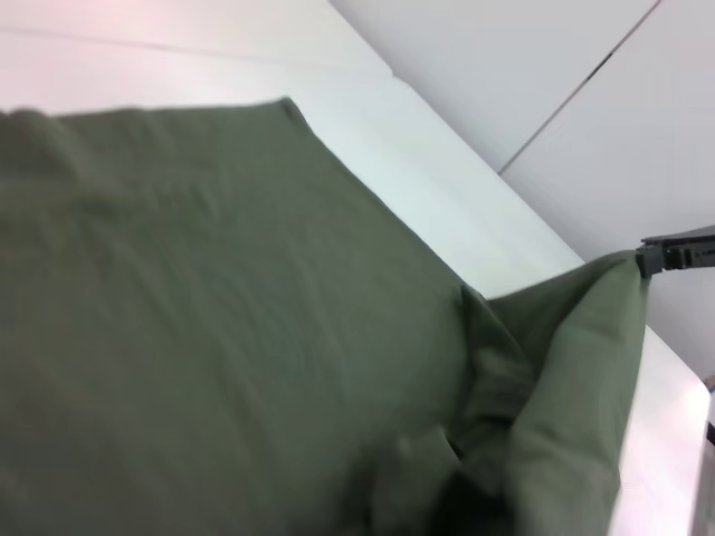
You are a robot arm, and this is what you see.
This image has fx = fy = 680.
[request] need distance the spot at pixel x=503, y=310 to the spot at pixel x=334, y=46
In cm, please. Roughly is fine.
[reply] 49cm
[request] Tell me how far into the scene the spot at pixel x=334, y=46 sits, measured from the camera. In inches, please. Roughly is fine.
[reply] 35in
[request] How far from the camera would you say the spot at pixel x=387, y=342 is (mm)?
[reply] 485mm
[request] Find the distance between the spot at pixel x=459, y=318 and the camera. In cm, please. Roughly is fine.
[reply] 57cm
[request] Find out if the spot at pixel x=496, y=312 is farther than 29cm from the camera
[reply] Yep
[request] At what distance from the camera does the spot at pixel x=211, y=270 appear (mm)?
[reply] 419mm
